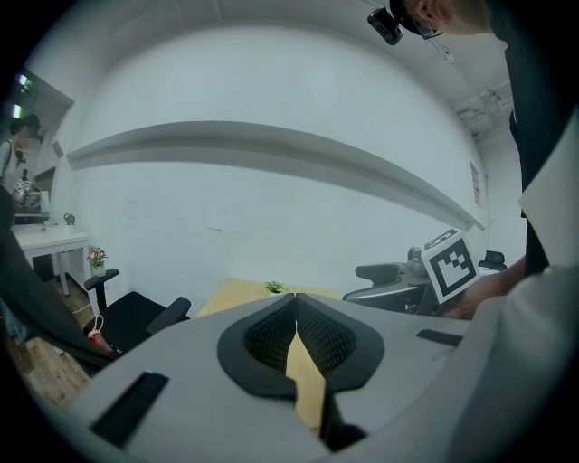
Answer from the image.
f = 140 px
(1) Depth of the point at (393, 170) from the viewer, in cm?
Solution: Its depth is about 67.8 centimetres.
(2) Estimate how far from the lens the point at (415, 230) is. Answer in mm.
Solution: Roughly 852 millimetres from the viewpoint.
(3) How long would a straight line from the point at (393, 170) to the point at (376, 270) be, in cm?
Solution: It comes to 78.8 centimetres.
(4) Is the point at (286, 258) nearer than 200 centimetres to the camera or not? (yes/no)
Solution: Yes.
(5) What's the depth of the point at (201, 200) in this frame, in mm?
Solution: The depth is 642 millimetres.
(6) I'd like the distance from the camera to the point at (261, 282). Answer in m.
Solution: 0.697 metres, roughly.
